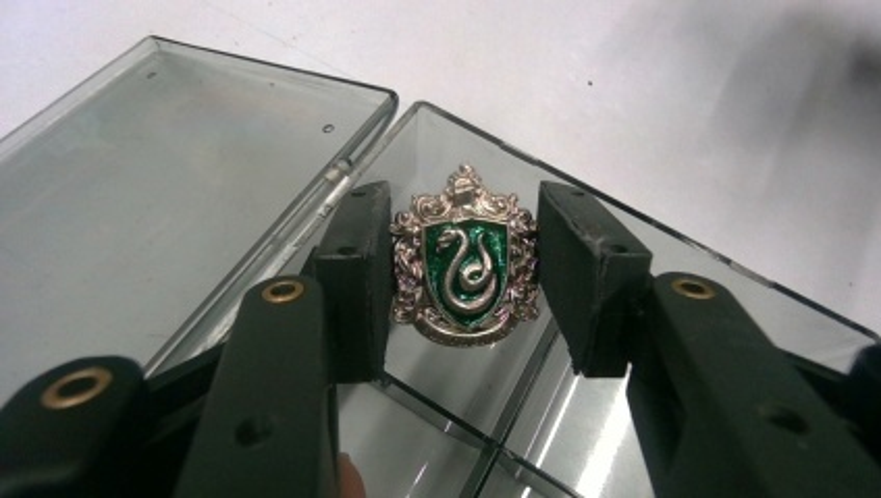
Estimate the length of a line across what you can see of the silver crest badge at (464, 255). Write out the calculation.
Actual size ≈ 2.9 cm
Edges: (396, 257), (535, 253)
Apparent size = √((535 − 396)² + (257 − 253)²) = 139 px
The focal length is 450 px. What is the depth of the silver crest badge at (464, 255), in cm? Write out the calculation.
Distance = focal length × actual size / apparent size = 450 × 2.9 / 139 = 9.4 cm
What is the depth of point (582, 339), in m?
0.076
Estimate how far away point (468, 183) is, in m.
0.099
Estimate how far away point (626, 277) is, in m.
0.072
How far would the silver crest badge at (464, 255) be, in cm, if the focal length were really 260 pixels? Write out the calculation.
Distance = focal length × actual size / apparent size = 260 × 2.9 / 139 = 5.4 cm
